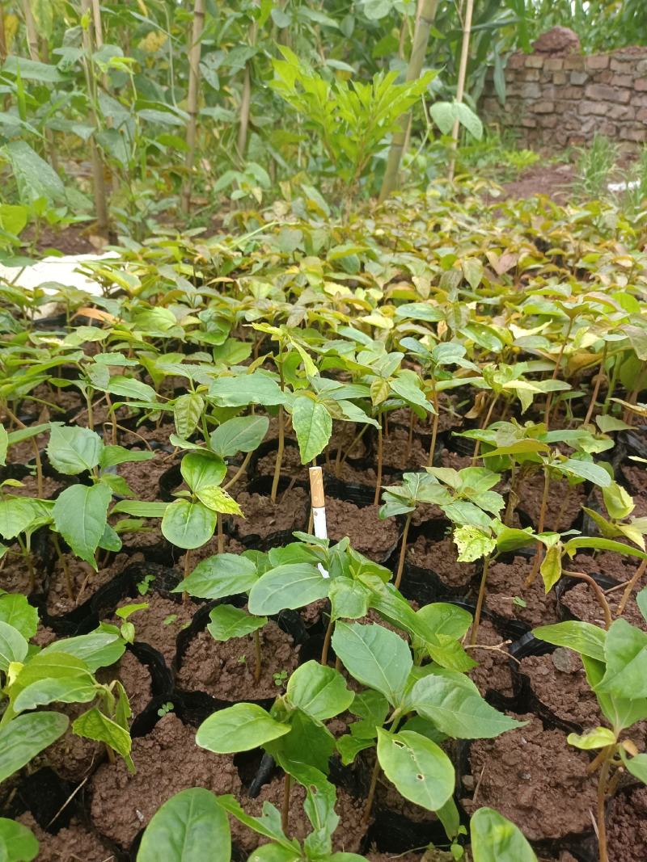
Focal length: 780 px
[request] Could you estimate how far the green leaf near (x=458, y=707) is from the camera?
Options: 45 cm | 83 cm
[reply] 45 cm
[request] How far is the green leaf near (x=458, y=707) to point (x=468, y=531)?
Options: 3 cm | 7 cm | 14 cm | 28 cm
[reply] 14 cm
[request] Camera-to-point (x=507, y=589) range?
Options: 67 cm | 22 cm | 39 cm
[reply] 67 cm
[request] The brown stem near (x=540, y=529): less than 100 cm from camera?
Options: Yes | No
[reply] Yes
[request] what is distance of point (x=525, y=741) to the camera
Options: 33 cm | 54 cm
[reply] 54 cm
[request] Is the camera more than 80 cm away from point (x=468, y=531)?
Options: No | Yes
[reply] No
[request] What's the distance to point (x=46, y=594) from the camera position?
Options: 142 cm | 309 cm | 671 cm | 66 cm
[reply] 66 cm
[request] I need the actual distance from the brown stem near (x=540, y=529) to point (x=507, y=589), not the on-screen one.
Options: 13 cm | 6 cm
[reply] 6 cm
